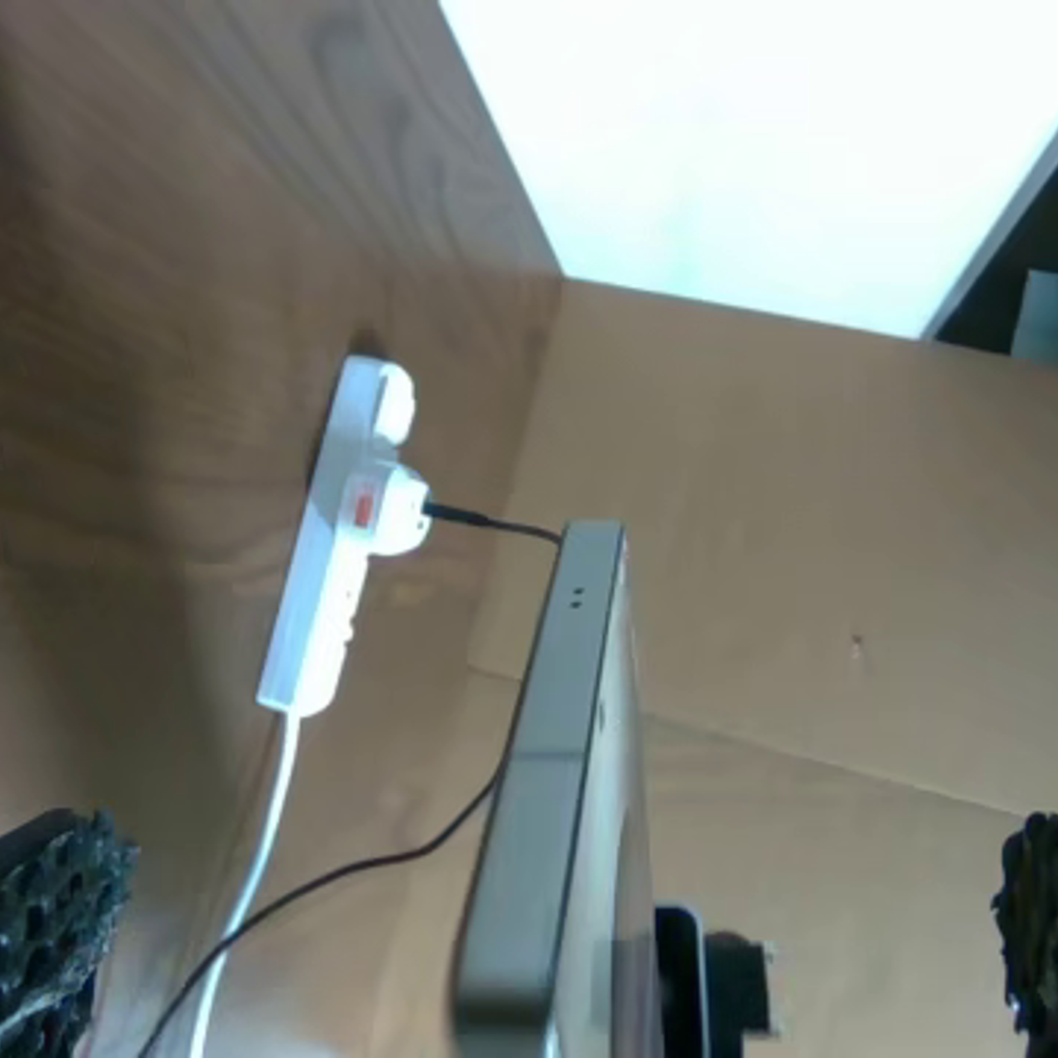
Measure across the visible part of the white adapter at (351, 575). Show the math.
Physical size ≈ 20.7 cm
Endpoints: (317, 712), (404, 371)
Size in the image = √((404 - 317)² + (712 - 371)²) = 352 px
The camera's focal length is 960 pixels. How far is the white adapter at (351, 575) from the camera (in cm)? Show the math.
Depth = focal length · physical size / size in the image = 960 · 20.7 / 352 = 56.5 cm
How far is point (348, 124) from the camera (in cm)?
48.6
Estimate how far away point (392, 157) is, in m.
0.544
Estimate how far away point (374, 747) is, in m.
0.734
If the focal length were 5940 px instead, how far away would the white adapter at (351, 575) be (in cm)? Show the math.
Depth = focal length · physical size / size in the image = 5940 · 20.7 / 352 = 349.3 cm
